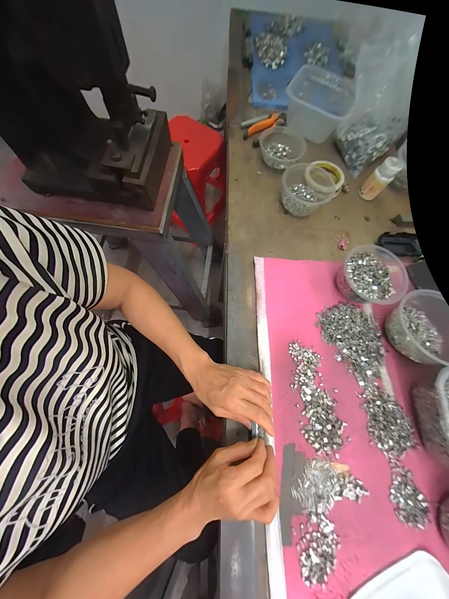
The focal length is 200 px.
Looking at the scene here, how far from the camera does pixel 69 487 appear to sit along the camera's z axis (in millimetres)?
219

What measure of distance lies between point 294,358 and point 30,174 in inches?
27.62

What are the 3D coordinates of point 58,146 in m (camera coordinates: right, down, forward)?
(-0.351, -0.322, 0.413)

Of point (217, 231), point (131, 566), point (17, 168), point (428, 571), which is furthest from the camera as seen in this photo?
point (217, 231)

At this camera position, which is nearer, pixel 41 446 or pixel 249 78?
pixel 41 446

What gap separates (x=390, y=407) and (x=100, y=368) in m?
0.46

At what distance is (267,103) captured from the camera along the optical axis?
0.58 meters

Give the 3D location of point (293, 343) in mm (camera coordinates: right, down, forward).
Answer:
(128, 82, 363)

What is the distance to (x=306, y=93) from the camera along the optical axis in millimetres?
563

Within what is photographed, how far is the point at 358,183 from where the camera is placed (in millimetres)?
513

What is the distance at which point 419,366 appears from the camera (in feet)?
1.17

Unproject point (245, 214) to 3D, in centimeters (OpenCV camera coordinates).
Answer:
(5.0, -20.0, 46.4)

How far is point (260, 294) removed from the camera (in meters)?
0.40

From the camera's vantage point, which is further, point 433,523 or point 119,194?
point 119,194

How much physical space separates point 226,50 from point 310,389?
1.38 metres

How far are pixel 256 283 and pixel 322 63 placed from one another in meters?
0.83

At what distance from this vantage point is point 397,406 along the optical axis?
1.116 feet

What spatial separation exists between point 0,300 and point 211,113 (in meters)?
1.58

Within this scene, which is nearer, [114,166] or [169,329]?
[169,329]

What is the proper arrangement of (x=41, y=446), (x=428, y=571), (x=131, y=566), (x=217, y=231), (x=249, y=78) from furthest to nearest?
(x=217, y=231), (x=249, y=78), (x=428, y=571), (x=131, y=566), (x=41, y=446)

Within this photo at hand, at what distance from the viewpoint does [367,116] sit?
473 millimetres

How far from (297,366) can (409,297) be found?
241 mm

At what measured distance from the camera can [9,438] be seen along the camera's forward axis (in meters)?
0.17
